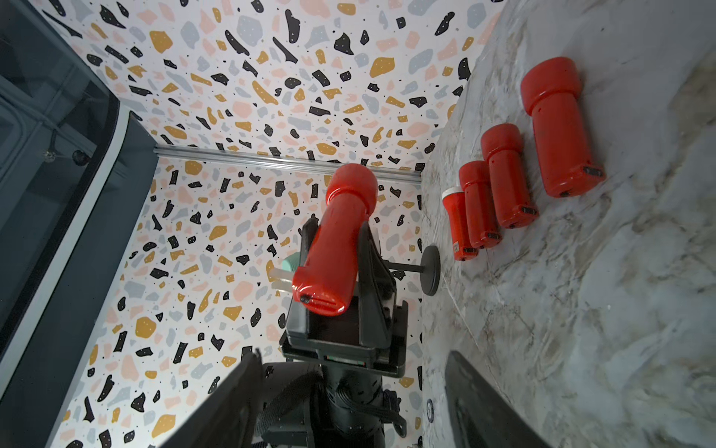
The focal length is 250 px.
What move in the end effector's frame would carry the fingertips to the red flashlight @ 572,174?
18.2 cm to the right; 2.8 cm up; 14.2 cm forward.
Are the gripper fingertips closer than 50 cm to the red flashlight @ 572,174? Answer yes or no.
Yes.
